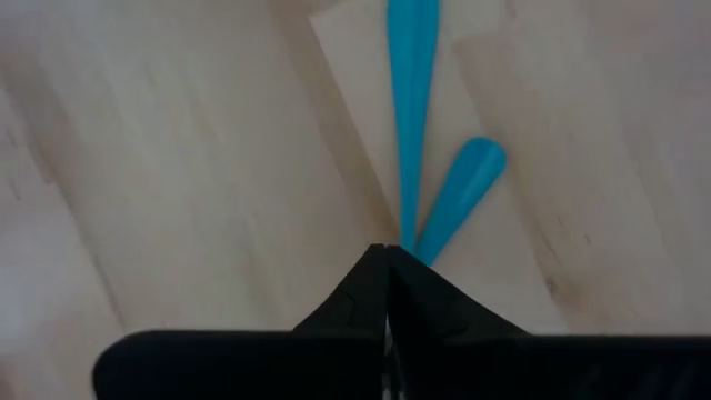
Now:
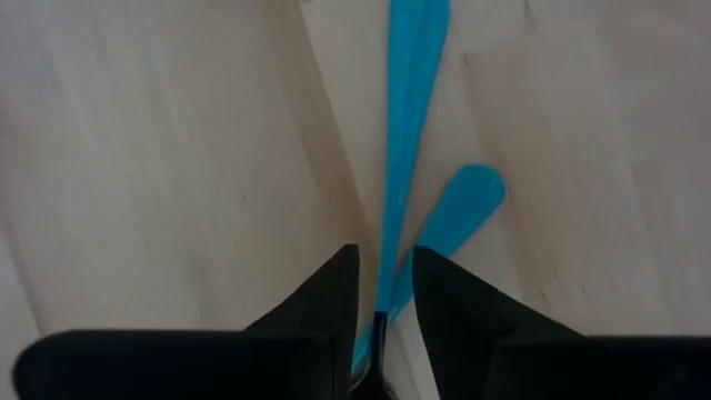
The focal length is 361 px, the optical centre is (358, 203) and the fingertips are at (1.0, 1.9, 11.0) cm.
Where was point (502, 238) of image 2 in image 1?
[508, 199]
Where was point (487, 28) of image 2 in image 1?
[473, 19]
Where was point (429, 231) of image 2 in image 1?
[442, 201]
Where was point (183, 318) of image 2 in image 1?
[238, 301]
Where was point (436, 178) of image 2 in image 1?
[443, 154]
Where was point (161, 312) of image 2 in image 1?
[218, 297]
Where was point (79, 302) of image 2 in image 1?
[147, 290]
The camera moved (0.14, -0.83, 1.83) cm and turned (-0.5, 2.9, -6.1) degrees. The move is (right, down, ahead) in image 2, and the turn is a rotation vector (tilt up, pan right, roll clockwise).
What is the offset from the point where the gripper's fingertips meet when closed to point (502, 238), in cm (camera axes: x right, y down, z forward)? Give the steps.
In image 1: (508, 199)
Lens distortion: small
Corrected for the turn = (508, 199) rotated by (0.5, -2.9, 6.1) degrees = (487, 211)
Disparity in y = 211 - 238 = -27 px
Pixels from centre = 211 - 203 = 8 px
Depth = (focal length * move down - pixels from centre * move ahead) / disparity = (361 * (-0.83) - 8 * 1.83) / (-27) = (-299.63 - 14.64) / (-27) = -314.27 / (-27) = 11.6 cm
Right of the camera = (x - centre x) * depth / focal length = (502 - 358) * 11.6 / 361 = 4.6 cm
Down from the camera = (y - centre y) * depth / focal length = (238 - 203) * 11.6 / 361 = 1.1 cm
Offset = (right, down, depth) - fingertips = (4.6, 1.1, 11.6) - (1.0, 1.9, 11.0) = (3.6, -0.8, 0.6) cm
Between the fingers? maybe
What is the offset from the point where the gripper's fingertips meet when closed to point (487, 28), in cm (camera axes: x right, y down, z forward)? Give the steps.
In image 1: (473, 19)
Lens distortion: small, but the shift is too small to rely on once the turn is undone
Depth ≈ 11.6 cm
Right of the camera = (x - centre x) * depth / focal length = (487 - 358) * 11.6 / 361 = 4.1 cm
Down from the camera = (y - centre y) * depth / focal length = (28 - 203) * 11.6 / 361 = -5.6 cm
Offset = (right, down, depth) - fingertips = (4.1, -5.6, 11.6) - (1.0, 1.9, 11.0) = (3.1, -7.5, 0.6) cm
Between the fingers? no
